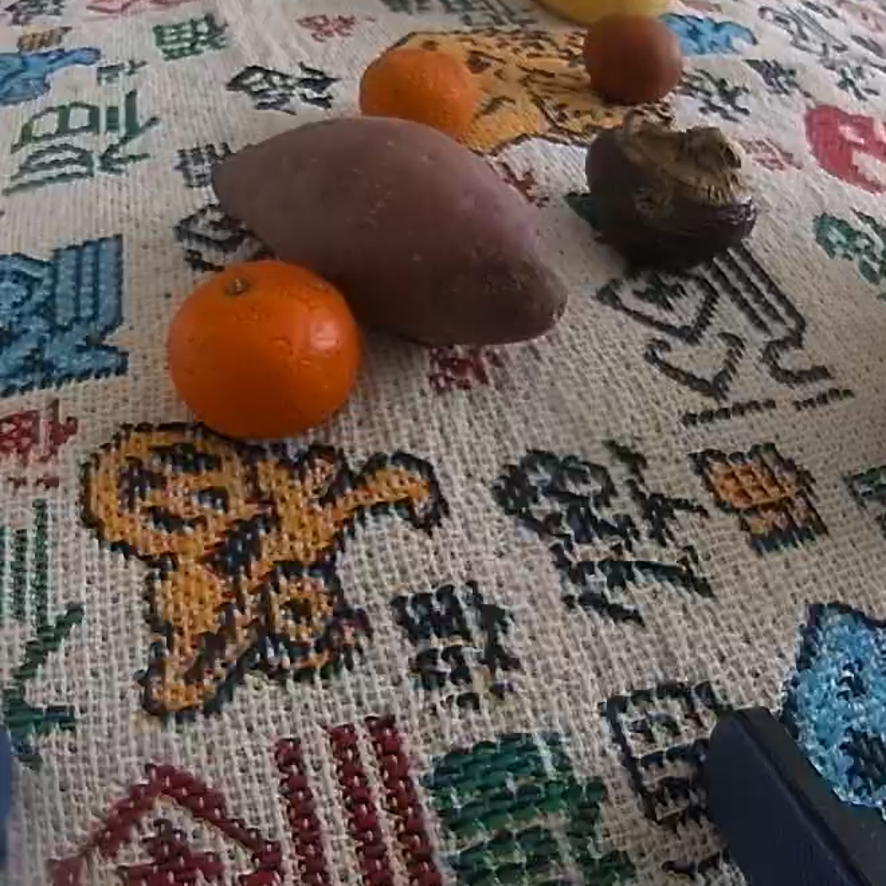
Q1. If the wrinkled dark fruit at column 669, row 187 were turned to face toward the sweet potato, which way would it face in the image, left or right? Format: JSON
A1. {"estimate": "left"}

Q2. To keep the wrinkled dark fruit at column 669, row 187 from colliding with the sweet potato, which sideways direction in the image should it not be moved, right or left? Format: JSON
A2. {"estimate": "left"}

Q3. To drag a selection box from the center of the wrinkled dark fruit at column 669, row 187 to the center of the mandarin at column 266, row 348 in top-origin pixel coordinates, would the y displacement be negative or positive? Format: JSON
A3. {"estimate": "positive"}

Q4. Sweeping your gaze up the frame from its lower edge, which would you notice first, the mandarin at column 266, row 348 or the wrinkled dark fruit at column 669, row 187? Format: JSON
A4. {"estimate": "the mandarin"}

